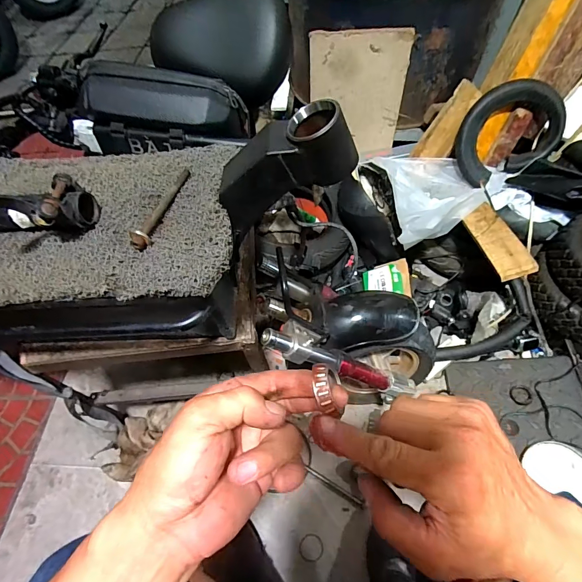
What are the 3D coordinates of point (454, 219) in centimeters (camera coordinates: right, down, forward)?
(39.2, -17.1, 85.2)

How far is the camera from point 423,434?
0.772ft

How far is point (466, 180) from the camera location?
0.905m

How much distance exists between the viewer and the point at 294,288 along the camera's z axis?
2.059 feet

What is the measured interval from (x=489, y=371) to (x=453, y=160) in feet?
1.748

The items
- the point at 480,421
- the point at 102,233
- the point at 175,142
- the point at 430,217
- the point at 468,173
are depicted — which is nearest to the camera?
the point at 480,421

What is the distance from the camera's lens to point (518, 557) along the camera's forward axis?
8.69 inches

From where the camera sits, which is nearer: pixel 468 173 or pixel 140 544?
pixel 140 544

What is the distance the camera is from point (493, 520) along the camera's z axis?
0.210 m

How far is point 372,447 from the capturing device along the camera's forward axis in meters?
0.232

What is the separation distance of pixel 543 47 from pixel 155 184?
93.9cm

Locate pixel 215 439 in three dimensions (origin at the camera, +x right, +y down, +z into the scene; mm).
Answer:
(-47, 93, 222)

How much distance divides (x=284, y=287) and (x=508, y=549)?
36.8cm

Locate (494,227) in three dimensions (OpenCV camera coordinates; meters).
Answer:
(0.453, -0.142, 0.793)

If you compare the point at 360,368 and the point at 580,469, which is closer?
the point at 360,368

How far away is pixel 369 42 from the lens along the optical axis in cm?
82.0

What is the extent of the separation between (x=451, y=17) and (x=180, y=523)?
1046 millimetres

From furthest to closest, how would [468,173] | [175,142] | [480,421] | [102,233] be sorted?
[468,173], [175,142], [102,233], [480,421]

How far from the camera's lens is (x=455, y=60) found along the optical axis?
2.894ft

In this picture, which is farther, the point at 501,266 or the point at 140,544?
the point at 501,266

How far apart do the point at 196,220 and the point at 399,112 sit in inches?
31.25

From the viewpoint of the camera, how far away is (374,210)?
84.8cm

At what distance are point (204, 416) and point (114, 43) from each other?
89.21 inches
